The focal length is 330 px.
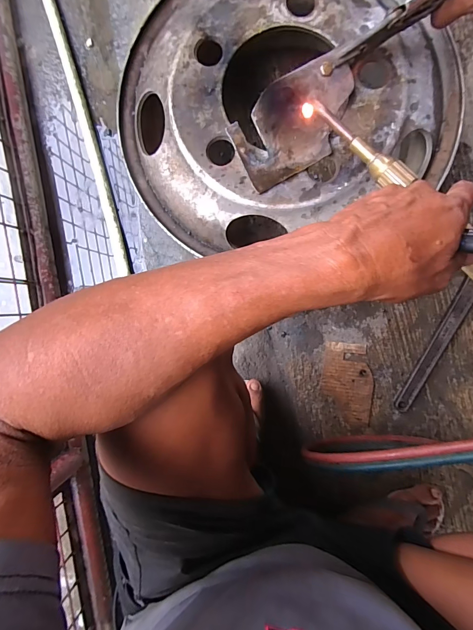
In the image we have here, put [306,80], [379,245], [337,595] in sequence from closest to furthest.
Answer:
[379,245], [337,595], [306,80]

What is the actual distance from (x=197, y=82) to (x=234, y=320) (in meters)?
0.359

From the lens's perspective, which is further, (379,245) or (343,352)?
(343,352)

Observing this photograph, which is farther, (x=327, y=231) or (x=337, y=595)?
(x=337, y=595)

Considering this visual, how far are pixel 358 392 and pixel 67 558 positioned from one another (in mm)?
594

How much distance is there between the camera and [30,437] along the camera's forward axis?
0.584 feet

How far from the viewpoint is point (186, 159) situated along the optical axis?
0.403 meters

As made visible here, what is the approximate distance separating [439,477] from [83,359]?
26.64 inches

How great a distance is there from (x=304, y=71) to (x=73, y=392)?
15.34 inches

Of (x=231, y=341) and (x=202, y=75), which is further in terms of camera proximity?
(x=202, y=75)

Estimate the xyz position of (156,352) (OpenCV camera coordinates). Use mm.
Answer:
(-43, 20, 179)

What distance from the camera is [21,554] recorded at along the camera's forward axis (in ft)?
0.488

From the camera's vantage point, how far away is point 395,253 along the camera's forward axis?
0.197 m

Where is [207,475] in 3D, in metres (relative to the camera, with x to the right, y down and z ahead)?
(-0.024, 0.133, 0.274)

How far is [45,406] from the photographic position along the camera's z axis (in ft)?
0.561

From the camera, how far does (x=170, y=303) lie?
0.603 feet

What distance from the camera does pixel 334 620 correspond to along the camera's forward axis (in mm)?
242

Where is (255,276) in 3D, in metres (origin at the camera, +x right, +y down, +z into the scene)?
(0.011, -0.022, 0.189)

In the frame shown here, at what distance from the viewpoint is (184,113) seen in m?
0.401

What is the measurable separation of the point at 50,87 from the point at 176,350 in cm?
72.6

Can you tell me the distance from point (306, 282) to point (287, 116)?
0.274 m

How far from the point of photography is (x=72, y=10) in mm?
632

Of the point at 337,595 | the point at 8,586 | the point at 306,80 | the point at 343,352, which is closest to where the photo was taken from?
the point at 8,586
